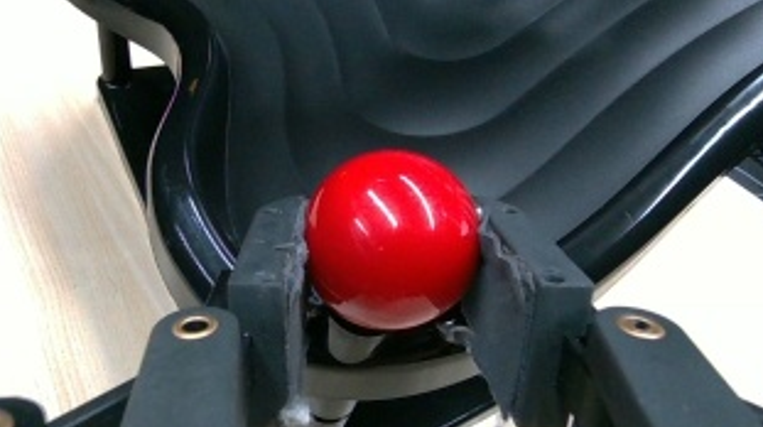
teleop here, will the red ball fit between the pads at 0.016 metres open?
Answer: No
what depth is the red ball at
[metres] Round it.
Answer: About 0.09 metres
